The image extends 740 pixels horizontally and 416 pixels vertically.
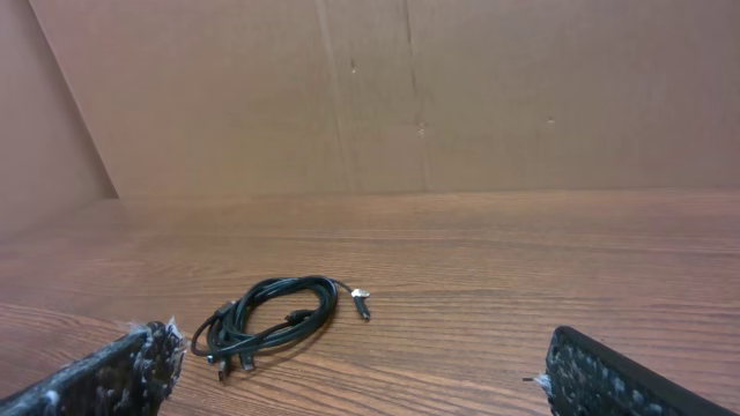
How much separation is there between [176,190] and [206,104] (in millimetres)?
251

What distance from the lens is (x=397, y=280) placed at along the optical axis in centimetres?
43.8

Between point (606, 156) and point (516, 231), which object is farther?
point (606, 156)

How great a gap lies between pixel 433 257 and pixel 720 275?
0.279 meters

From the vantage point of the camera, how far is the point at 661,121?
0.493m

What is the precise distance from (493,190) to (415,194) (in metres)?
0.129

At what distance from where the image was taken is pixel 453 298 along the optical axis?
0.393m

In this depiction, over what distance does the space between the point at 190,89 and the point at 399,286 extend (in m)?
0.591

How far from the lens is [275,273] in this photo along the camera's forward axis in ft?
1.647

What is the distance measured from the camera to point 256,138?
73.4 cm

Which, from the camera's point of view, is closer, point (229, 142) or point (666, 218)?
point (666, 218)

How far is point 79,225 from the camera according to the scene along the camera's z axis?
2.730 ft

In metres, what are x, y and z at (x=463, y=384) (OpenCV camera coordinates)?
(0.077, 0.142, 0.297)

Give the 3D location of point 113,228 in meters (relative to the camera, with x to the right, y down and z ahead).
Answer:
(-0.526, 0.046, 0.775)

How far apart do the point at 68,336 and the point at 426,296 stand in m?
0.433

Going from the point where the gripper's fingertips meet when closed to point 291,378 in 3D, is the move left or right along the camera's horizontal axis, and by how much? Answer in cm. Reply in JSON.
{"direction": "left", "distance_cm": 6.7}

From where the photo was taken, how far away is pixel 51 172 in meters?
0.890

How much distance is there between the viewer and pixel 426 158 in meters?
0.631

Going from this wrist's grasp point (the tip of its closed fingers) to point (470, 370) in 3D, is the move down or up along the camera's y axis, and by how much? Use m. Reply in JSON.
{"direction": "down", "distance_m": 0.101}

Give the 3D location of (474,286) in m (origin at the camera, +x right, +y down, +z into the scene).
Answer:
(0.116, 0.086, 0.405)

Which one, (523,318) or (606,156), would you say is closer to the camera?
(523,318)

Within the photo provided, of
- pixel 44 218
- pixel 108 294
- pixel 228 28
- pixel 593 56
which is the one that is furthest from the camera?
pixel 44 218

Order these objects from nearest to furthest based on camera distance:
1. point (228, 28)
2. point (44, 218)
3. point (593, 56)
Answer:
point (593, 56)
point (228, 28)
point (44, 218)

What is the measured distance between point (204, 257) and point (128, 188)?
51.1 cm

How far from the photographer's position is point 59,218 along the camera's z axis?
0.903 m

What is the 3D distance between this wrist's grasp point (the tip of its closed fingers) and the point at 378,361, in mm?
262

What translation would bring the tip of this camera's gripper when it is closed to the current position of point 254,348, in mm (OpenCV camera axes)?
(-104, 98, 255)
